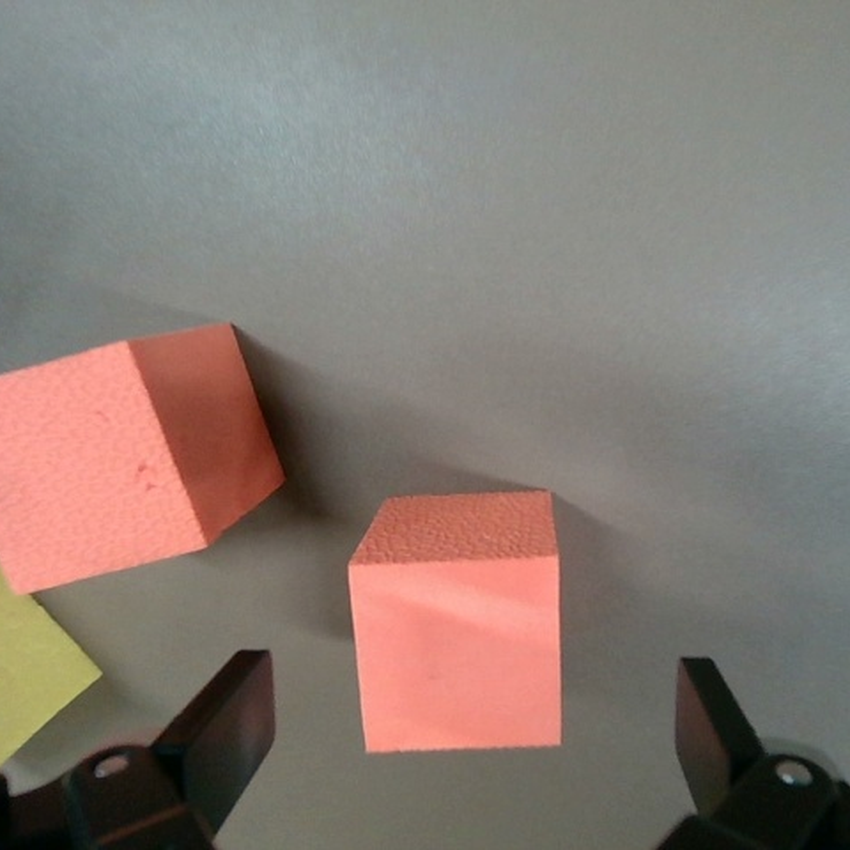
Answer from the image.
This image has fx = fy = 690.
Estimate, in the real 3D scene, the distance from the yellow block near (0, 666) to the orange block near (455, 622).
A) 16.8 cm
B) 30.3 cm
A

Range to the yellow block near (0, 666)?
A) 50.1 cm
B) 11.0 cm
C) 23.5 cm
C

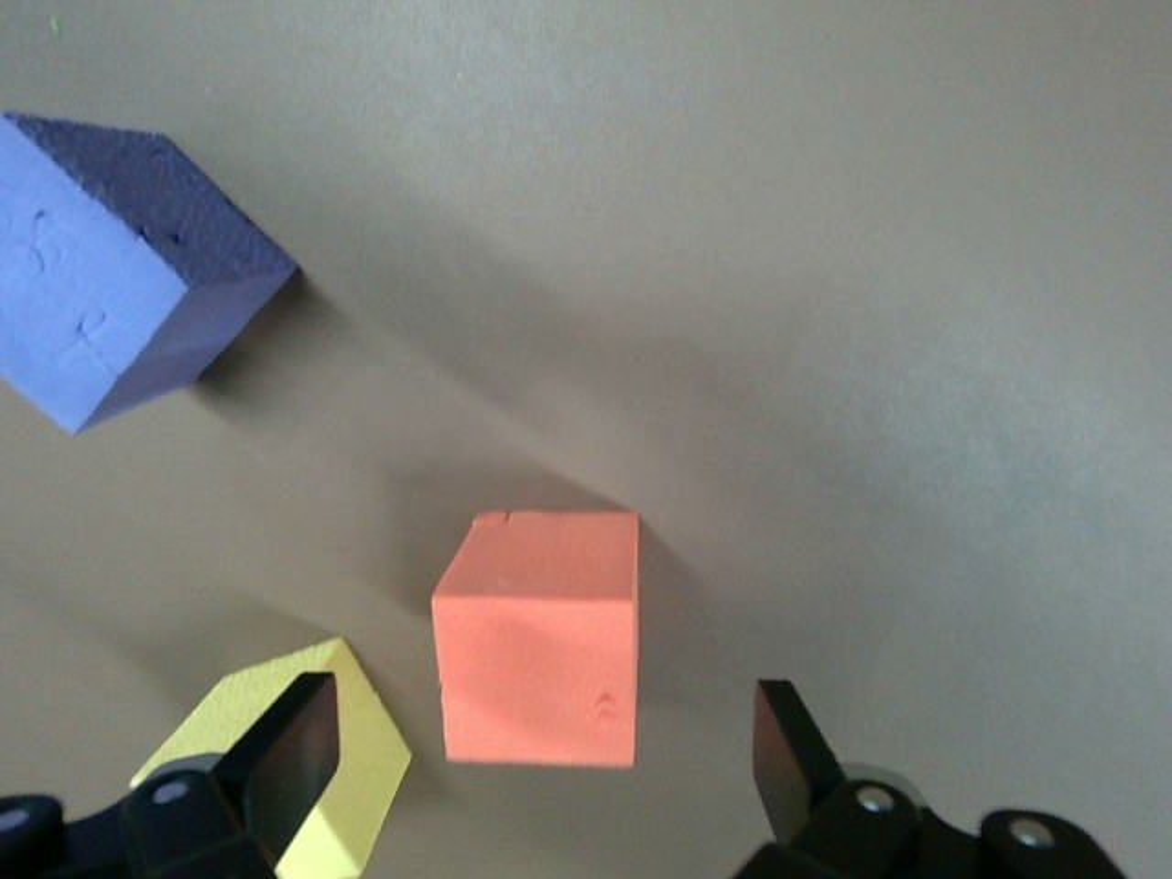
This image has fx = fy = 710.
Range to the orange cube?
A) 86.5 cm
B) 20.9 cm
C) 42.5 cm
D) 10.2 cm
B

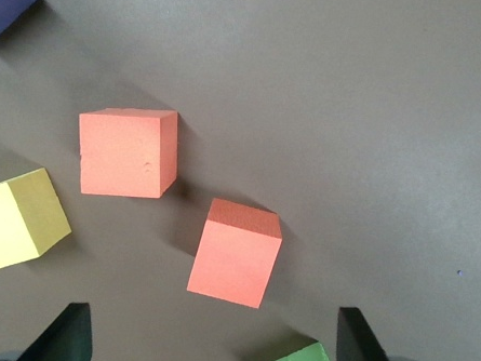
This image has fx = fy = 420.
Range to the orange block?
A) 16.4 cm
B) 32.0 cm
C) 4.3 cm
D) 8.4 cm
B

